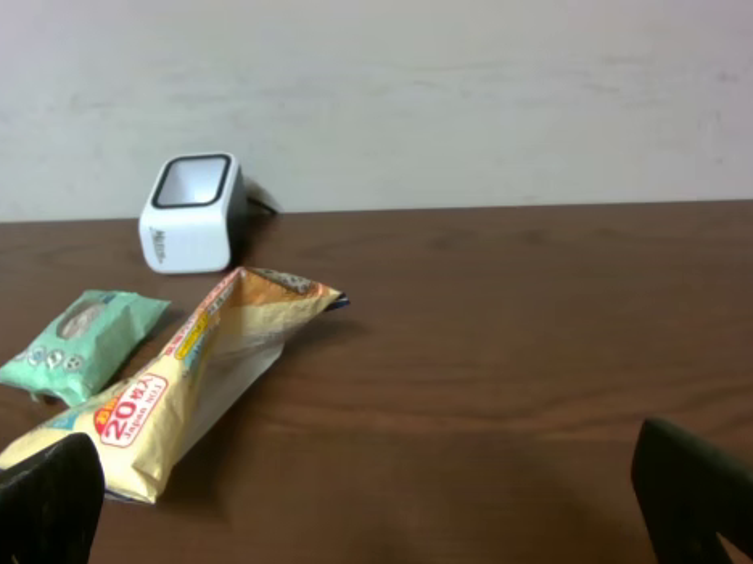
L/R of the yellow snack bag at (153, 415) w.r.t. gripper:
left
fingertips → the teal packet (metres):
0.330
TCP to the yellow snack bag along tool axis (metres):
0.128
